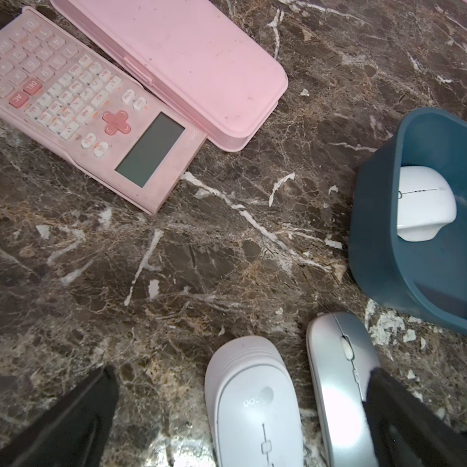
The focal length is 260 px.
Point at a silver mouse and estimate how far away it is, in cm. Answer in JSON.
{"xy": [342, 364], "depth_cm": 19.3}
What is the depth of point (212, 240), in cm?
21.0
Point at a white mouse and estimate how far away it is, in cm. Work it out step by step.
Location: (253, 404)
Edge pixels: (207, 412), (296, 398)
Apparent size = sqrt((296 - 207)^2 + (412 - 398)^2) = 90 px
Real size: about 5.9 cm
Distance = focal length * real size / apparent size = 260 * 5.9 / 90 = 17.0 cm
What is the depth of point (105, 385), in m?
0.084
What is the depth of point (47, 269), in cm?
17.5
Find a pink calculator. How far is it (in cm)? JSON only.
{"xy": [68, 105], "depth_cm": 18.7}
